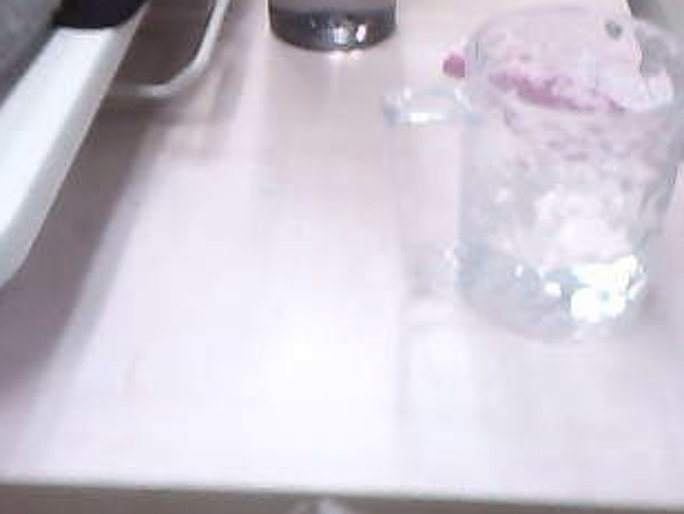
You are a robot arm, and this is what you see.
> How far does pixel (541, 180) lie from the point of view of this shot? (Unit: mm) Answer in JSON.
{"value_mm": 316}
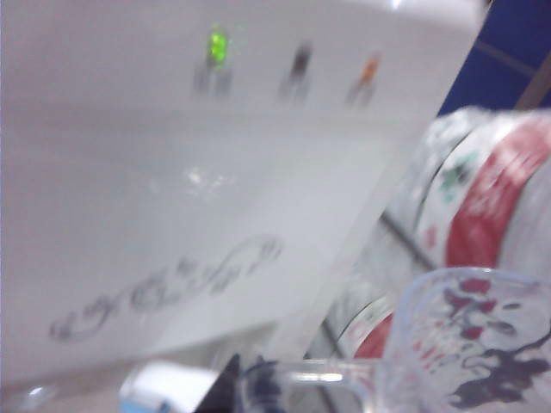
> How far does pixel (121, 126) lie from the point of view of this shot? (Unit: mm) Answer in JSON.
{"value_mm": 99}
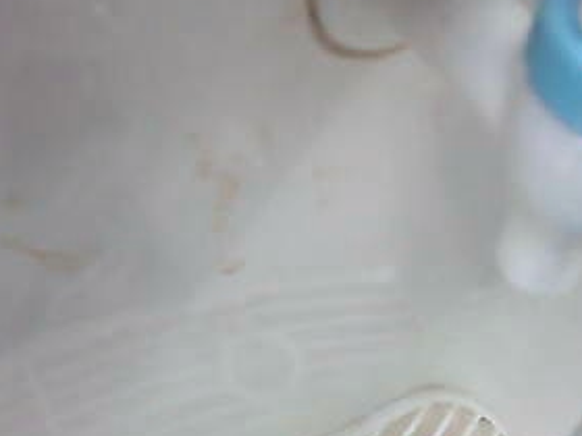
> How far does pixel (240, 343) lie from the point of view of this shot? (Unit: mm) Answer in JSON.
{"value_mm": 195}
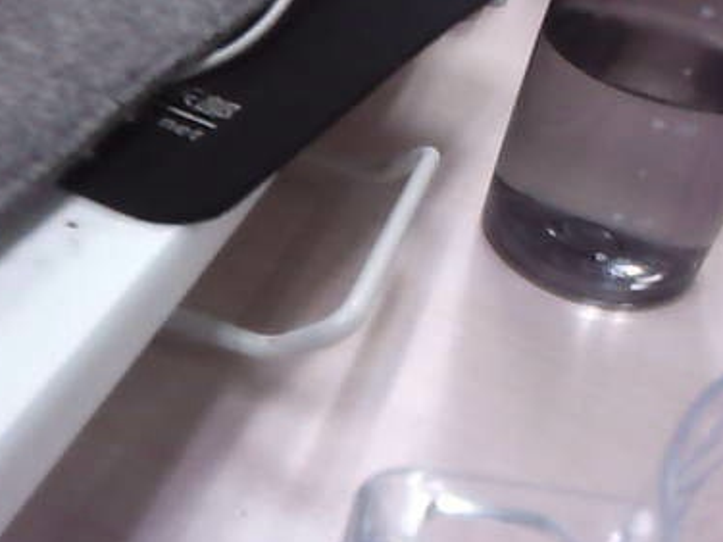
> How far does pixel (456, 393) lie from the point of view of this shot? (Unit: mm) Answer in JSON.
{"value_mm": 226}
